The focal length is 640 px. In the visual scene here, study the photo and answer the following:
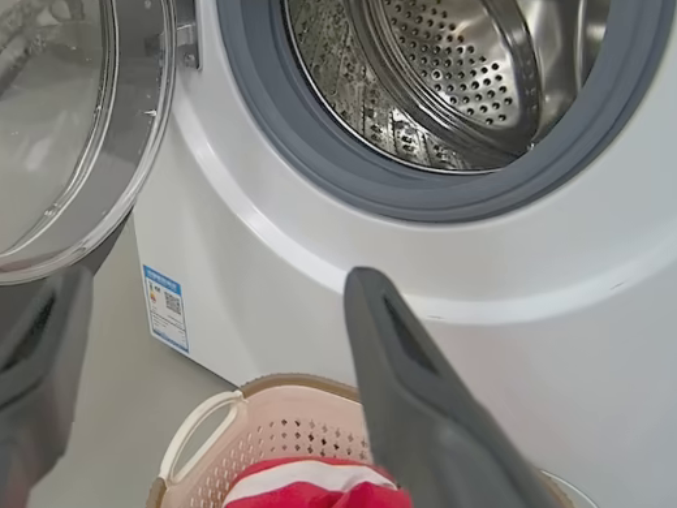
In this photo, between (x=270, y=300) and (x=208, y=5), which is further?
(x=270, y=300)

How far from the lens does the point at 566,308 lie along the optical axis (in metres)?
0.473

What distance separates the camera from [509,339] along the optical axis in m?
0.505

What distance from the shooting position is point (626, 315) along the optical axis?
17.72 inches

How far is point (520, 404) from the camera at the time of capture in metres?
0.526

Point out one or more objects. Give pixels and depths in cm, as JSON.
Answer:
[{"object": "basket", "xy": [199, 482], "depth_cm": 52.2}]

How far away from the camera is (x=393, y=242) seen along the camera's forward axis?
0.548 metres

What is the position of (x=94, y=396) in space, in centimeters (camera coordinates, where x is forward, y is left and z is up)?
(73.1, 28.7, -17.2)

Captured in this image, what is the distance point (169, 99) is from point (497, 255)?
309 mm

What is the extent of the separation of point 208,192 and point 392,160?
17.6cm

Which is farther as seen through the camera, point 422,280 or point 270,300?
point 270,300

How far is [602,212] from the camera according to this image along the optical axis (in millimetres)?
448

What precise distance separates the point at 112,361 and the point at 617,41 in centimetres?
64.4

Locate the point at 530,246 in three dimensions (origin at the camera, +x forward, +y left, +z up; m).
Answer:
(0.486, -0.128, 0.006)

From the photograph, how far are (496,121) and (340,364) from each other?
0.360 m

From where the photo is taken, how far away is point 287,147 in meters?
0.561

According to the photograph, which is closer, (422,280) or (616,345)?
(616,345)

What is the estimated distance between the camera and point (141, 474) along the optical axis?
650 millimetres
